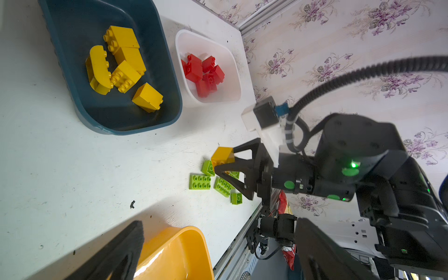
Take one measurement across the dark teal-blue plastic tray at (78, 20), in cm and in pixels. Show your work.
Physical span ≈ 17.4 cm
Edge pixels: (63, 74), (166, 43)
Span in the image = sqrt((166 - 63)^2 + (74 - 43)^2) = 108 px
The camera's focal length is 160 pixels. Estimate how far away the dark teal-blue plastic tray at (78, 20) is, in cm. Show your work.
Distance from the camera = focal length * physical span / span in the image = 160 * 17.4 / 108 = 25.8 cm
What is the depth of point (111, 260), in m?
0.067
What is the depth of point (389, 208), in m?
0.181
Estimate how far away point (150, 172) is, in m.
0.308
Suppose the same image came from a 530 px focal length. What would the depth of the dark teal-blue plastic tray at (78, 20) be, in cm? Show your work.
Distance from the camera = focal length * physical span / span in the image = 530 * 17.4 / 108 = 85.4 cm
